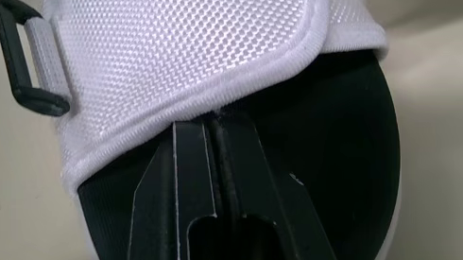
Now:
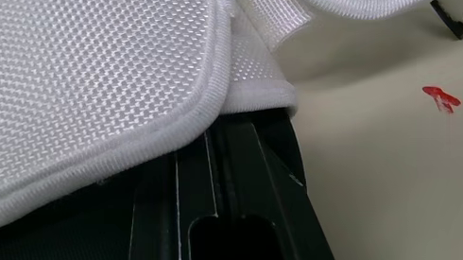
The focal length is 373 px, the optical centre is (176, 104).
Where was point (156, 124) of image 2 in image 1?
[267, 58]
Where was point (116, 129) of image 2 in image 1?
[233, 62]
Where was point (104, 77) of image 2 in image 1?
[219, 19]
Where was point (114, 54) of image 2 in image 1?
[226, 0]
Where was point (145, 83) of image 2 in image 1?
[255, 24]
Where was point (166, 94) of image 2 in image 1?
[274, 32]
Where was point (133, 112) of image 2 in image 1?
[247, 48]
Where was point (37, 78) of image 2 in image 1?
[155, 23]
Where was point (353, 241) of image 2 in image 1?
[438, 171]
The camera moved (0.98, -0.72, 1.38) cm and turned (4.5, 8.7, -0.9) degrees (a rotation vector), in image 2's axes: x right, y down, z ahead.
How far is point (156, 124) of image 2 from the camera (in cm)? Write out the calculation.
Same point in image 1: (267, 58)
Lens distortion: small
Without the rotation = (267, 58) rotated by (-4.5, -8.7, 0.9) degrees = (209, 89)
Parallax in x = 209 - 156 = 53 px
Pixels from centre = 209 - 176 = 33 px
Depth = (focal length · move right - pixels from centre · move ahead) / parallax = (373 · 0.98 - 33 · 1.38) / 53 = (365.54 - 45.54) / 53 = 320 / 53 = 6.0 cm
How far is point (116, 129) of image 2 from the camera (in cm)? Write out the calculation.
Same point in image 1: (233, 62)
Lens distortion: small
Without the rotation = (233, 62) rotated by (-4.5, -8.7, 0.9) degrees = (176, 92)
Parallax in x = 176 - 116 = 60 px
Pixels from centre = 176 - 176 = 0 px
Depth = (focal length · move right - pixels from centre · move ahead) / parallax = (373 · 0.98 - 0 · 1.38) / 60 = (365.54 - 0) / 60 = 365.54 / 60 = 6.1 cm
